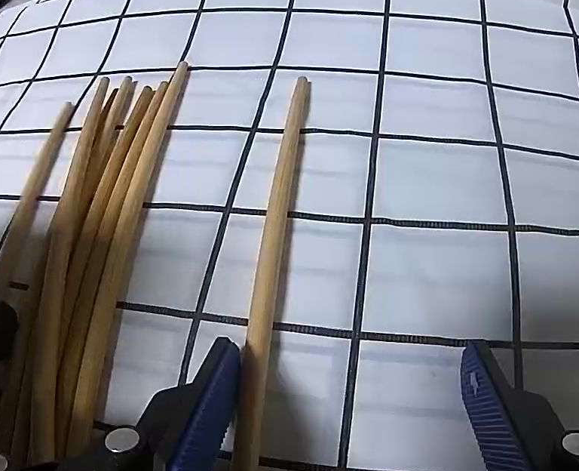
Judging by eye, the spot at pixel (226, 417) is 11 cm from the camera.
The spot at pixel (25, 244) and the spot at pixel (92, 61) are 11 cm apart.
Relative to the spot at pixel (464, 339), the spot at pixel (524, 90) is further back by 5 cm.
Measured from the camera, the spot at pixel (524, 369) is 11 cm away.
Seen from the camera, the spot at pixel (92, 61) lies at a depth of 22 cm.
The spot at pixel (359, 423) is at a depth of 11 cm.
The spot at pixel (25, 244) is at a depth of 16 cm.
